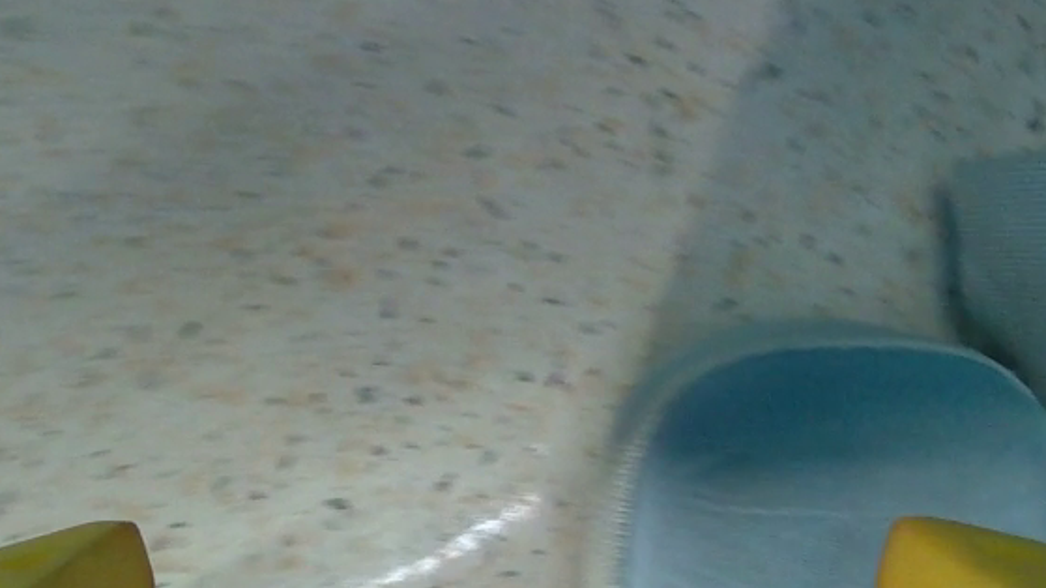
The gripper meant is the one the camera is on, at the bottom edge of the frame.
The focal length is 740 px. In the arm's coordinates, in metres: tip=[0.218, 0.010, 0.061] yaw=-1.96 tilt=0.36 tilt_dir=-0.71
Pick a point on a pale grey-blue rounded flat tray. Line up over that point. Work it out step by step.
Pale grey-blue rounded flat tray: pixel (818, 562)
Where the gripper would land: (480, 437)
Gap right in the picture: about 0.062 m
Gap up in the picture: about -0.022 m
Picture right, in the arm's axes = (cos(yaw), sin(yaw)) = (cos(-1.96), sin(-1.96)) = (-0.379, -0.925)
Picture up, in the arm's axes = (-sin(yaw), cos(yaw)) = (0.925, -0.379)
Move = gap right * picture right + gap up * picture up = 0.062 * (-0.379, -0.925) + (-0.022) * (0.925, -0.379) = (-0.044, -0.049) m
New position = tip + move = (0.218, 0.010) + (-0.044, -0.049) = (0.174, -0.039) m
Distance to move = sqrt((-0.044)^2 + (-0.049)^2) = 0.066 m
Lined up already (within 0.02 m)? 0.066 >= 0.02, so no
